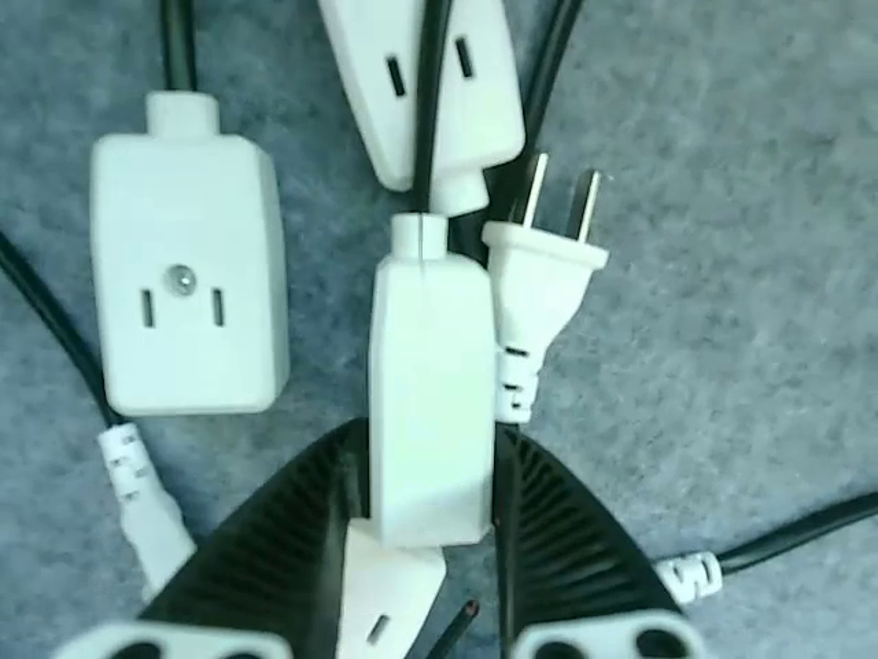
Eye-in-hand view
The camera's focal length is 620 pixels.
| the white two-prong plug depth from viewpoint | 12 centimeters. |
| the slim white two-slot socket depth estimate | 11 centimeters. |
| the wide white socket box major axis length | 6 centimeters. |
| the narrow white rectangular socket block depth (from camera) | 12 centimeters. |
